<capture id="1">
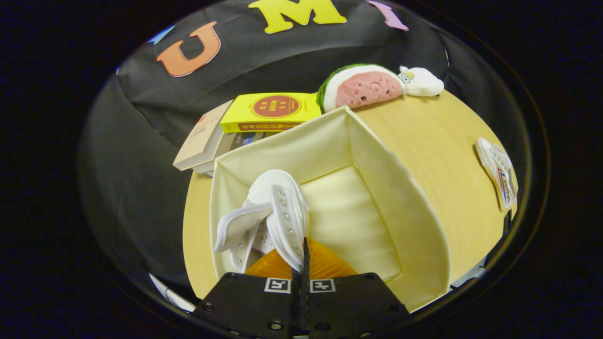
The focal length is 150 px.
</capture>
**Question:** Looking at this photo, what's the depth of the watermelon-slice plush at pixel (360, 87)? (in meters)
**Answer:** 0.316

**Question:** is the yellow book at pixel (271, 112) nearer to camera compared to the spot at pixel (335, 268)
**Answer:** no

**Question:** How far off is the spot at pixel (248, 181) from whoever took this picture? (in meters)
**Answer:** 0.221

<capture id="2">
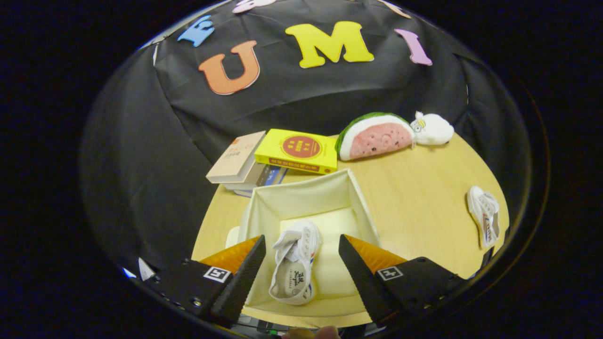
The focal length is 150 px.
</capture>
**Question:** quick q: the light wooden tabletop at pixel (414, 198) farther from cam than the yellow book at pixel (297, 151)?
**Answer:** no

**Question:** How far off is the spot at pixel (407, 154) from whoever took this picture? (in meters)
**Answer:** 0.458

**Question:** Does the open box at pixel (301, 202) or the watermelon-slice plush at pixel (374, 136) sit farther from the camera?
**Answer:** watermelon-slice plush

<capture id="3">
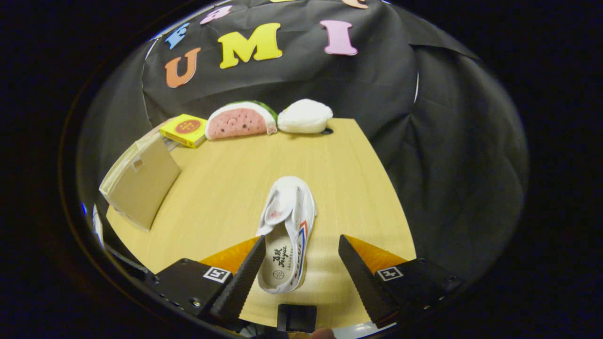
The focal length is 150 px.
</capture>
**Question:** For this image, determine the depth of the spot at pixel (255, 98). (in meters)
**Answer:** 0.671

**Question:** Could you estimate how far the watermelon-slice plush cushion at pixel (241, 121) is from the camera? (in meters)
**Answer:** 0.472

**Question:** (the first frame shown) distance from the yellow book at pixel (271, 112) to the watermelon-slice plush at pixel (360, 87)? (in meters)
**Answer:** 0.244

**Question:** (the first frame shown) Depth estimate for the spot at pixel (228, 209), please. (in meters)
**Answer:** 0.171

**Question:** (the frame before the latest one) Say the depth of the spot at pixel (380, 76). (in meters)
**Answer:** 0.508

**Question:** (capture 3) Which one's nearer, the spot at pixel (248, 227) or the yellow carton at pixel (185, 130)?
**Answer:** spot at pixel (248, 227)

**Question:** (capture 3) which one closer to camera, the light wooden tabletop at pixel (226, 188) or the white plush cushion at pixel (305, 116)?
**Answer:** light wooden tabletop

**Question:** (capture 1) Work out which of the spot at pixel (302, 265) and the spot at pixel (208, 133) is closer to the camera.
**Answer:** spot at pixel (302, 265)

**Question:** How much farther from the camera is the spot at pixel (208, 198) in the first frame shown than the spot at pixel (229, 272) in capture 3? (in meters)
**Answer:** 0.288

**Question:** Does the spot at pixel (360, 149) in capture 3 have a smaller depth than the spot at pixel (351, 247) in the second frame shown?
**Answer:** no

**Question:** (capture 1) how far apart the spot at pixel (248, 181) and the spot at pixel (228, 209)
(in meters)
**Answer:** 0.064

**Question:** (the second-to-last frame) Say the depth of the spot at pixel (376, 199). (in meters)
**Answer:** 0.360

